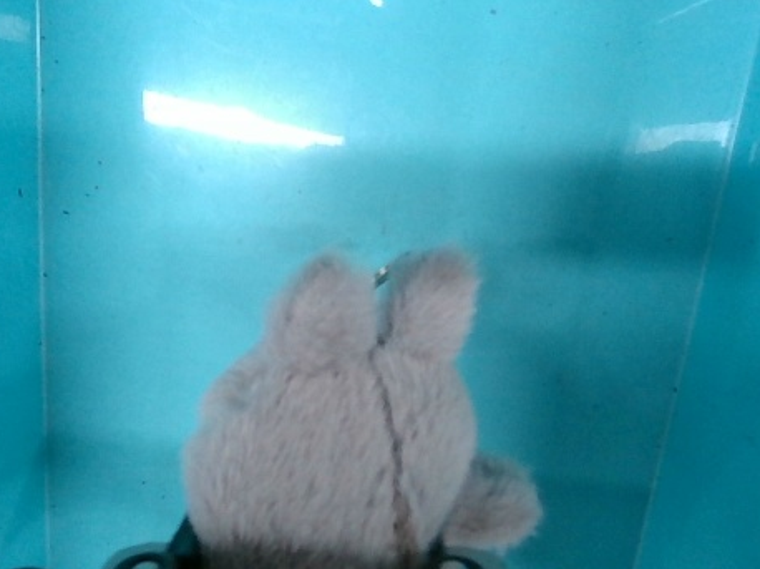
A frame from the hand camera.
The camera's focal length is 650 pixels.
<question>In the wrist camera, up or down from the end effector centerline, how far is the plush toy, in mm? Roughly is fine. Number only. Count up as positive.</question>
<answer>+33</answer>
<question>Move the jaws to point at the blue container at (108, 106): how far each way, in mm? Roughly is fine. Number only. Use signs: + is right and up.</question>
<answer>-68, +119</answer>
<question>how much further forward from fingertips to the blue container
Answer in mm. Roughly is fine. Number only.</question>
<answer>50</answer>
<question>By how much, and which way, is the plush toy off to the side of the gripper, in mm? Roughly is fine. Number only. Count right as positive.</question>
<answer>+6</answer>
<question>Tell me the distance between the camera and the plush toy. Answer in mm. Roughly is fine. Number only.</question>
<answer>125</answer>
